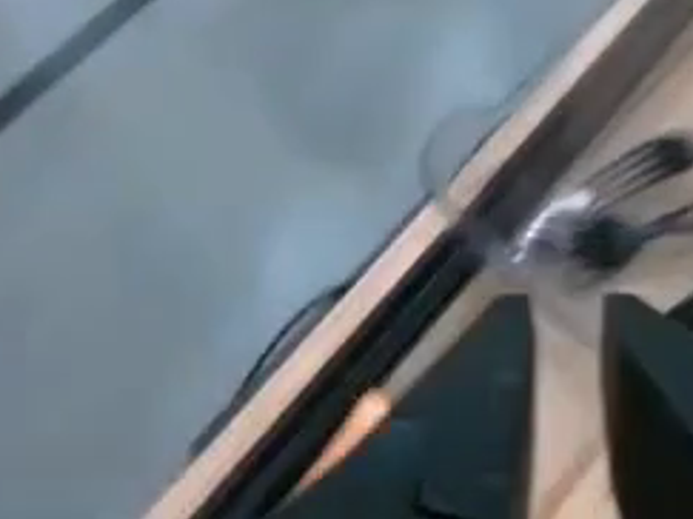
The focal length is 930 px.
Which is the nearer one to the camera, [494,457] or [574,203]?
[494,457]

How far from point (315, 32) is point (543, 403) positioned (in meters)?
1.463

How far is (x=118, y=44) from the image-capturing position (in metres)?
1.886

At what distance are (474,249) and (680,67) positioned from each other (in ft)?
0.500

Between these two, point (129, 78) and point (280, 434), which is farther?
point (129, 78)

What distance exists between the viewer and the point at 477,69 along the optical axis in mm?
1626

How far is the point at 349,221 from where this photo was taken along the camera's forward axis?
1545 millimetres

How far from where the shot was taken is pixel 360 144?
161.5 cm

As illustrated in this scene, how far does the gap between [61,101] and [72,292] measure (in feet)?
1.426

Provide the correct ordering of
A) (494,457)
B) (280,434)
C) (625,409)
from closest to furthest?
(494,457), (625,409), (280,434)

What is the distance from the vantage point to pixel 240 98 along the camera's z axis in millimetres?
1737

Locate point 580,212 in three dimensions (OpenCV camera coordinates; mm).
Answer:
(113, -22, 436)

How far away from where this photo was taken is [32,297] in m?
1.630

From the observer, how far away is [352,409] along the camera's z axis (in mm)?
416

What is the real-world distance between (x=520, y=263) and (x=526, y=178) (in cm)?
4.5

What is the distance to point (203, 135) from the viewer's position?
1716 mm

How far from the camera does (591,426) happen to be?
0.390 metres

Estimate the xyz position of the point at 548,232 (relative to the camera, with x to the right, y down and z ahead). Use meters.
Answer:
(0.097, -0.013, 0.435)

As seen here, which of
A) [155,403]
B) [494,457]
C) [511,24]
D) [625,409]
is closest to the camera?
[494,457]

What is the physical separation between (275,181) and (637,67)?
1.189m

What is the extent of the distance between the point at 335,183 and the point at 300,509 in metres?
1.531

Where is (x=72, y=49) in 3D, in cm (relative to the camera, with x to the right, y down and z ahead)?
(-53.6, -42.0, 190.7)

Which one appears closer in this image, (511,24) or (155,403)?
(155,403)
